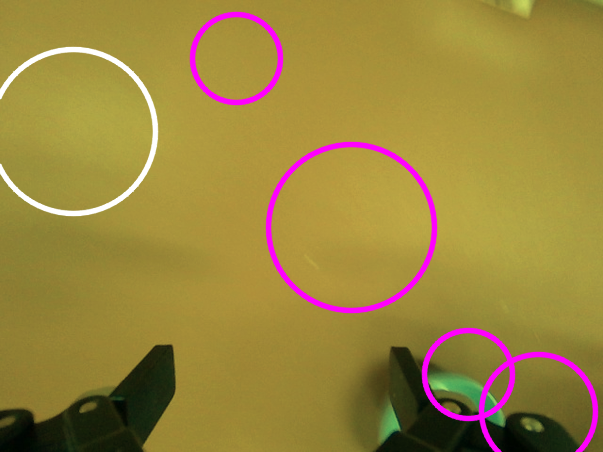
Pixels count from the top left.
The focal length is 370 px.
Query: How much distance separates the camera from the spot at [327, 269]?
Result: 0.404 m.
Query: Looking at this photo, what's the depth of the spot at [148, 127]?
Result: 0.370 m.
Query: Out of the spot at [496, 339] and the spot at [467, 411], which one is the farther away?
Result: The spot at [496, 339].
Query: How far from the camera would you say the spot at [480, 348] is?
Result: 0.430 m.
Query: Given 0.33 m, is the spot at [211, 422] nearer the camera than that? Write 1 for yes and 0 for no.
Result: 0
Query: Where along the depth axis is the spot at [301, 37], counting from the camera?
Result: 0.376 m.
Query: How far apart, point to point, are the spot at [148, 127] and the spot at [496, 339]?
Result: 0.457 m.
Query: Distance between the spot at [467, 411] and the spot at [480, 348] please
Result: 0.374 m.
